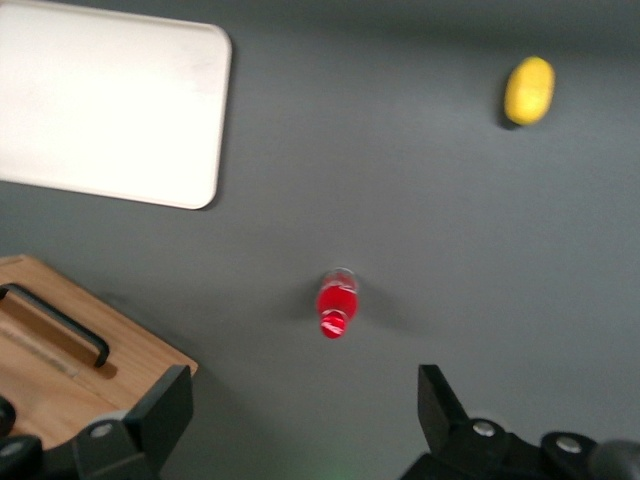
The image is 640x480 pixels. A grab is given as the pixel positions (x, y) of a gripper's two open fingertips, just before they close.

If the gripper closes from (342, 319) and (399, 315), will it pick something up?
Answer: No

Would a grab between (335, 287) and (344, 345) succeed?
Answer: Yes

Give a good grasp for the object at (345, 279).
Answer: [[305, 326], [365, 312]]

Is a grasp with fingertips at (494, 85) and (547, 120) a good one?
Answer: Yes

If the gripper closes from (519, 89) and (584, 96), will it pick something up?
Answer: No

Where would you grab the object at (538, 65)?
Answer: [[497, 87], [553, 97]]

